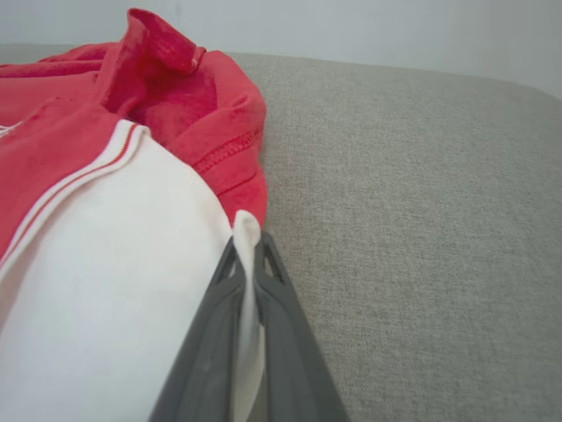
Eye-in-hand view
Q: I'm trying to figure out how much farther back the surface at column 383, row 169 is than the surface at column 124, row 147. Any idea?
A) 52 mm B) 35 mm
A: A)
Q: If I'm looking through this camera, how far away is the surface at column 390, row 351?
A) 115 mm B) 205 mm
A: A)
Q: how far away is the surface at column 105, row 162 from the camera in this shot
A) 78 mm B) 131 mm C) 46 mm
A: B)
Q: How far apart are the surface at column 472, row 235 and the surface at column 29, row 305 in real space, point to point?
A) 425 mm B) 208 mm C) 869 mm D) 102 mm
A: B)
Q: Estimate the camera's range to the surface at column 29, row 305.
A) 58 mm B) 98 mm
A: B)
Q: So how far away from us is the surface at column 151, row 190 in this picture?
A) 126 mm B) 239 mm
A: A)
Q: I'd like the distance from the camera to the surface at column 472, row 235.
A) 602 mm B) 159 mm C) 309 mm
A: B)
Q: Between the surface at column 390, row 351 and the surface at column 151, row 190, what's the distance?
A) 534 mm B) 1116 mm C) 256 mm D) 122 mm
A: D)
